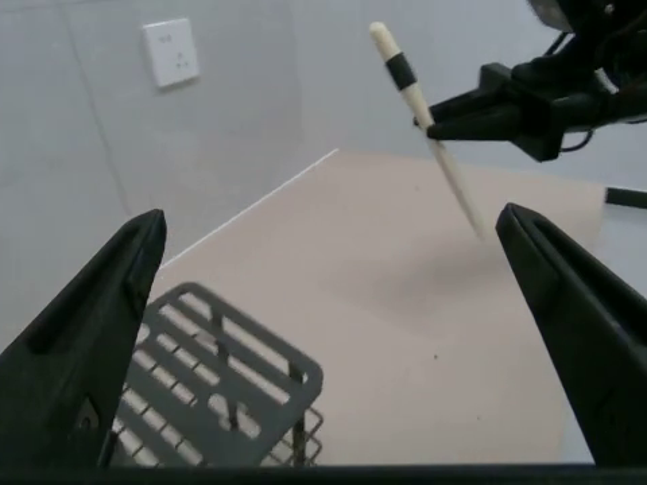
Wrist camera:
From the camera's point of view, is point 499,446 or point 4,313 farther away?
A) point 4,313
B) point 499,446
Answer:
A
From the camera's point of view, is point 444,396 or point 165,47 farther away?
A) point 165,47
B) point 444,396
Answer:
A
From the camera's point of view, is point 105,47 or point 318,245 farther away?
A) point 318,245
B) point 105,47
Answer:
A
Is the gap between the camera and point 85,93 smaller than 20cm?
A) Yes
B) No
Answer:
B
